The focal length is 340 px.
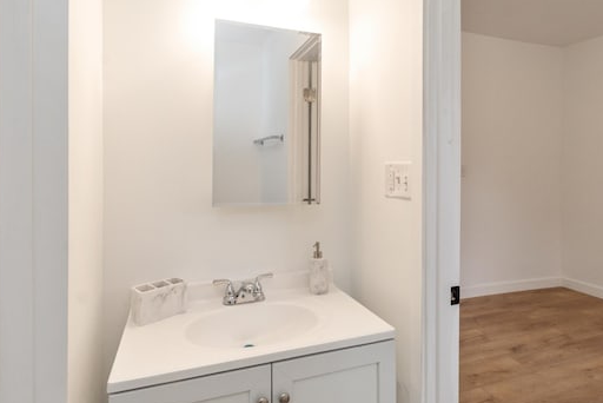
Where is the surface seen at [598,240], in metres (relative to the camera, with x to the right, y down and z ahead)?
(2.85, 0.37, 3.28)

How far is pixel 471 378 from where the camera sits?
204 cm

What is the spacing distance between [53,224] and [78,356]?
1.17 ft

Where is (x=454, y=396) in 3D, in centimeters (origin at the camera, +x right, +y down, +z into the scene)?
(49, 62, 111)

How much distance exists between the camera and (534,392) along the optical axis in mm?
1903

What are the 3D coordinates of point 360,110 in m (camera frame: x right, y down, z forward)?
(0.25, -0.38, 1.41)

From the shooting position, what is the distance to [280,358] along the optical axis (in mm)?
946

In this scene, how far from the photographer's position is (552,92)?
348 cm

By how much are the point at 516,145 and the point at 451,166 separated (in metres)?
2.88

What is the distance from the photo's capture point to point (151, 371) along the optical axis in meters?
0.86

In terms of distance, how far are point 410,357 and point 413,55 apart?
967 millimetres

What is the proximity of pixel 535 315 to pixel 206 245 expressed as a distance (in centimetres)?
293

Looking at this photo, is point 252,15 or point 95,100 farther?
point 252,15

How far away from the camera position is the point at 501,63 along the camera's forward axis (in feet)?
10.7

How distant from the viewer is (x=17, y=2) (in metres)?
0.63

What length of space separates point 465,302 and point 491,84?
207 cm

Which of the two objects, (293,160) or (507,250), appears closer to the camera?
(293,160)

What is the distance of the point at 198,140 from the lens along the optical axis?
1313 millimetres

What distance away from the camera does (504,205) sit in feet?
11.0

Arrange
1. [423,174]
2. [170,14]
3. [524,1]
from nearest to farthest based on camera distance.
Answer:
[423,174], [170,14], [524,1]

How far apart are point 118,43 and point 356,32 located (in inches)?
36.3

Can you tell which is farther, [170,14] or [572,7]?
[572,7]

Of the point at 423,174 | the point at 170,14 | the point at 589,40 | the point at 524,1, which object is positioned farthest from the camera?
the point at 589,40
